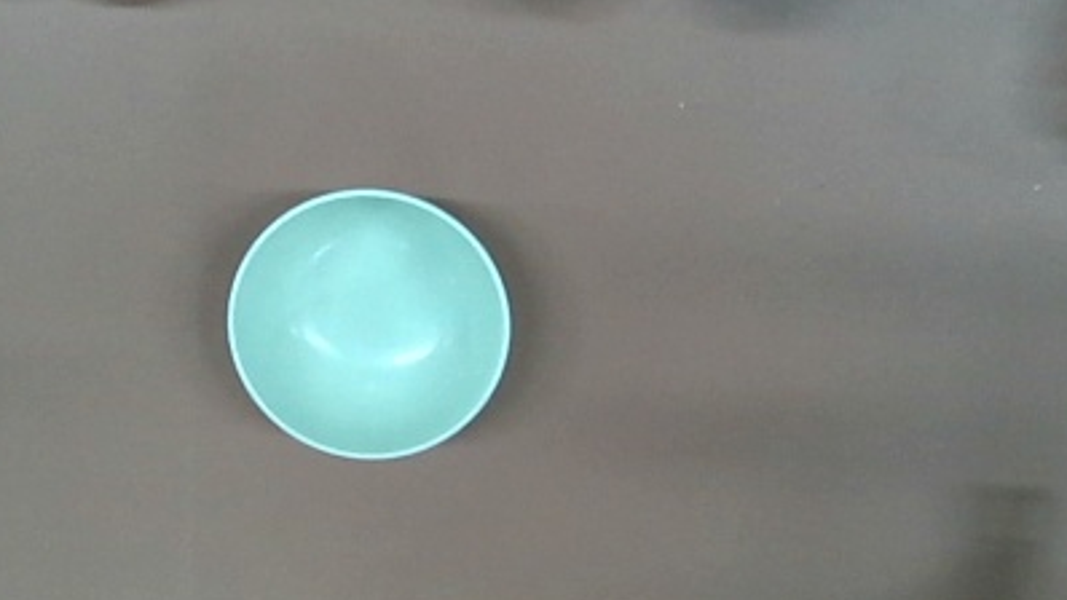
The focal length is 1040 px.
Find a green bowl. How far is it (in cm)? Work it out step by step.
Pixel: (371, 322)
Edges: (226, 324), (510, 324)
Apparent size = 510 - 226 = 284 px
Real size ~ 13.8 cm
Depth = focal length * real size / apparent size = 1040 * 13.8 / 284 = 50.5 cm
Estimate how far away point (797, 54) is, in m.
0.51
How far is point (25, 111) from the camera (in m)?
0.52
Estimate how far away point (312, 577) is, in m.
0.59
